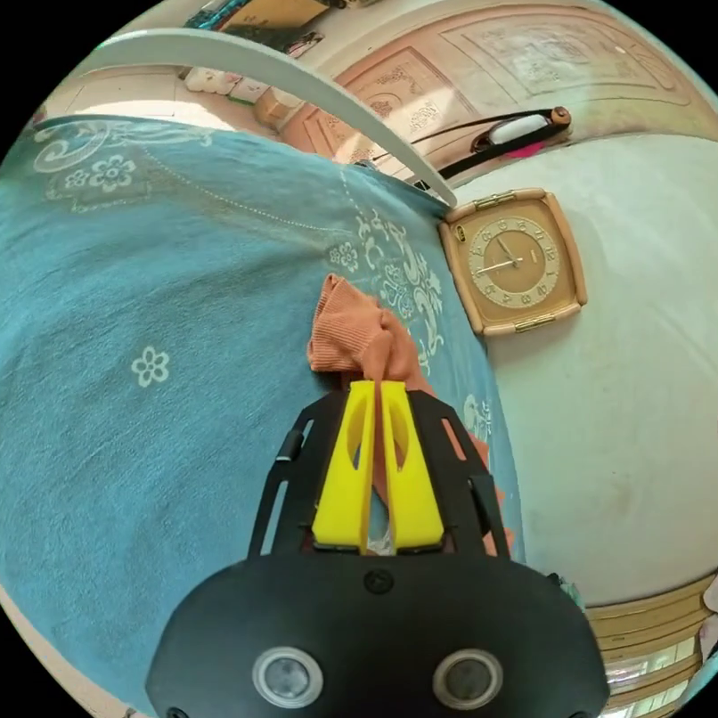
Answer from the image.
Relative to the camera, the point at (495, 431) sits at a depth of 88.0 cm.
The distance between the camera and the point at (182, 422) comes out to 17.0 cm.
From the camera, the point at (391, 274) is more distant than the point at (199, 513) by 34.7 cm.
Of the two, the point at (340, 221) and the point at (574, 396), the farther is the point at (574, 396).
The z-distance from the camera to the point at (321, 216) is 36.0 cm.
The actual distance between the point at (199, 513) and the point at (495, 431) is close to 100.9 cm.
